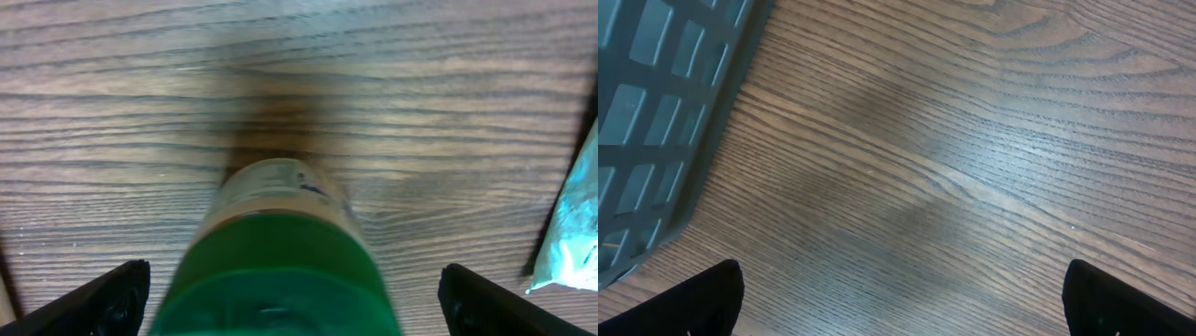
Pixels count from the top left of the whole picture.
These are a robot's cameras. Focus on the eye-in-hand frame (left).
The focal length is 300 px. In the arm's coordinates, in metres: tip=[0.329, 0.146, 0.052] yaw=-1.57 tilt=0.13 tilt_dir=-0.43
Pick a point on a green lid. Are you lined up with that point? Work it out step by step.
Green lid: at (279, 289)
Where the gripper would land: (290, 200)
Gap right in the picture ≈ -0.004 m
Gap up in the picture ≈ 0.017 m (measured in the arm's xy plane; from this camera angle, the point appears below the landing spot)
Picture right, in the arm's axes = (cos(yaw), sin(yaw)) = (cos(-1.57), sin(-1.57)) = (0.001, -1.000)
Picture up, in the arm's axes = (-sin(yaw), cos(yaw)) = (1.000, 0.001)
Move = gap right * picture right + gap up * picture up = -0.004 * (0.001, -1.000) + 0.017 * (1.000, 0.001) = (0.017, 0.004) m
Goal = tip + move = (0.329, 0.146) + (0.017, 0.004) = (0.346, 0.150) m
Distance to move = sqrt(0.017^2 + 0.004^2) = 0.017 m
Lined up (within 0.02 m)? 0.017 < 0.02, so yes
